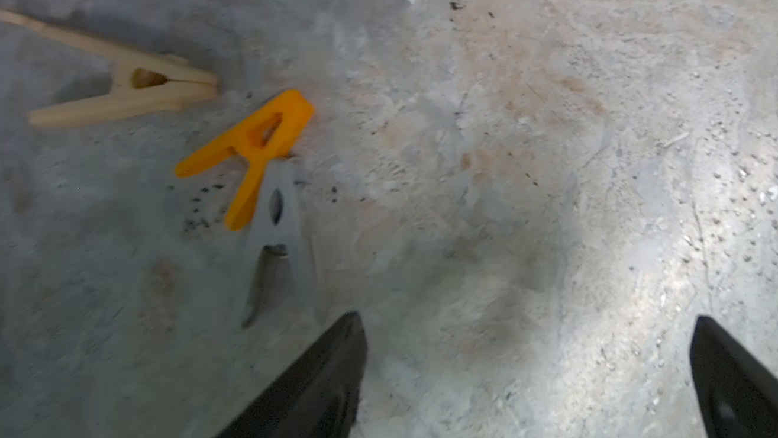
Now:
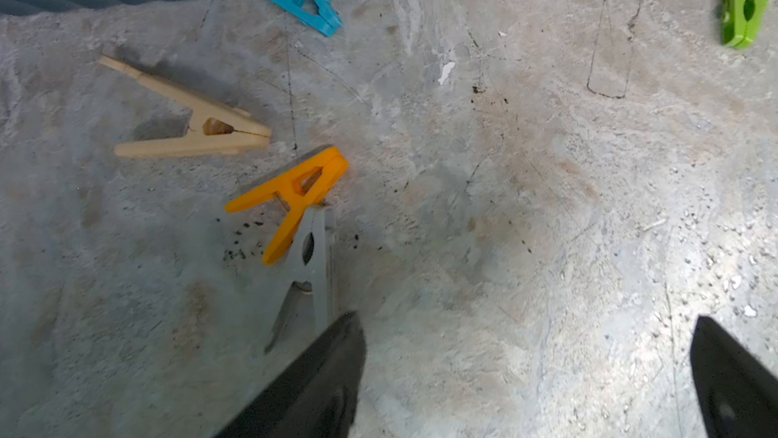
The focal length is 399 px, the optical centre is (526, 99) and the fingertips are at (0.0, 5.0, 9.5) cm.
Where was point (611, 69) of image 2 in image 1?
out of view
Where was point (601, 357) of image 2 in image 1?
[627, 291]
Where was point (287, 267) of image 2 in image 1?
[255, 230]
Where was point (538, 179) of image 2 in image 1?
[537, 101]
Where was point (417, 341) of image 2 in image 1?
[418, 296]
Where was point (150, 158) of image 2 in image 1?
[77, 125]
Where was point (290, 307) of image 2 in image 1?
[267, 274]
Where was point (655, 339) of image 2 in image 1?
[686, 265]
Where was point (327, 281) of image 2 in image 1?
[305, 241]
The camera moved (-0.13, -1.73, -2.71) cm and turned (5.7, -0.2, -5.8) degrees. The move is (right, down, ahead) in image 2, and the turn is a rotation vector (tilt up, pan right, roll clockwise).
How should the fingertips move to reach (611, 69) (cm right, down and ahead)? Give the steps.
In image 1: out of view, so can't triangulate
Estimated depth: about 19.1 cm
Right of the camera = (x - centre x) * depth / focal length = (611 - 526) * 19.1 / 399 = 4.1 cm
Down from the camera = (y - centre y) * depth / focal length = (69 - 99) * 19.1 / 399 = -1.4 cm
Offset = (right, down, depth) - fingertips = (4.1, -1.4, 19.1) - (0.0, 5.0, 9.5) = (4.1, -6.4, 9.6) cm
Between the fingers? no
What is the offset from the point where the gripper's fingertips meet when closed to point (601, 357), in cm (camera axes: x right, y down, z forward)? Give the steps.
In image 1: (627, 291)
Lens distortion: small
With the camera's turn undone = (627, 291) rotated by (-5.7, 0.2, 5.8) degrees = (611, 353)
Shift in x = 611 - 601 = 10 px
Pixels from centre = 611 - 526 = 85 px
Depth = (focal length * move right - pixels from centre * move ahead) / shift = (399 * (-0.13) - 85 * (-2.71)) / 10 = (-51.87 - (-230.35)) / 10 = 178.48 / 10 = 17.8 cm
Right of the camera: about 3.4 cm
Down from the camera: about 10.8 cm
Offset = (right, down, depth) - fingertips = (3.4, 10.8, 17.8) - (0.0, 5.0, 9.5) = (3.4, 5.8, 8.3) cm
Between the fingers? no
